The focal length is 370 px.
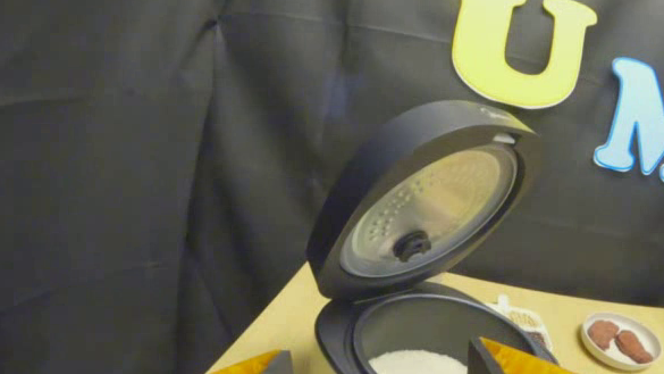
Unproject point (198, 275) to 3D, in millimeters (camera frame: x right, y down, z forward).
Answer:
(-386, 283, 958)

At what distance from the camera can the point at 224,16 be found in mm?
790

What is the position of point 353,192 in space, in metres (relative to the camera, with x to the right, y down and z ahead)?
(0.016, 0.005, 0.274)

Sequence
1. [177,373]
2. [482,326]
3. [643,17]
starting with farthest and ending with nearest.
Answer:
[177,373] > [643,17] > [482,326]

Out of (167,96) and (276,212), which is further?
(276,212)

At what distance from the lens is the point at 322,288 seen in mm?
351

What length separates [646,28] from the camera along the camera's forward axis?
550 mm

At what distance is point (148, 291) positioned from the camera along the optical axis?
73.9cm

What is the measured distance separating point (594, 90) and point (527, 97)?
177 millimetres

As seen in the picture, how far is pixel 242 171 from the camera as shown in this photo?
0.872 metres

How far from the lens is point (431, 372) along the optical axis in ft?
1.307

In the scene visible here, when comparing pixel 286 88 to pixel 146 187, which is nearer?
pixel 146 187

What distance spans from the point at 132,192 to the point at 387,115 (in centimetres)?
59.5

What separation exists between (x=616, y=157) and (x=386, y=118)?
1.896ft

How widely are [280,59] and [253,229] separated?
1.571 feet

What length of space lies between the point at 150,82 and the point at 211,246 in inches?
20.37

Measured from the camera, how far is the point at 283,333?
52.7 cm

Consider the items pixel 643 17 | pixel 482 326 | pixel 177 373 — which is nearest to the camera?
pixel 482 326

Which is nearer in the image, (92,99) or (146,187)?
(92,99)

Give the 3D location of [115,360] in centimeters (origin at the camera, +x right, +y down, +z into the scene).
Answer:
(-51.9, 45.0, 64.0)

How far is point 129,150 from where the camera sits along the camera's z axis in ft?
2.162

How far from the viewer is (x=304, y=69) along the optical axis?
80.3 centimetres

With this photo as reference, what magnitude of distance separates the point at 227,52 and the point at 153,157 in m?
0.335
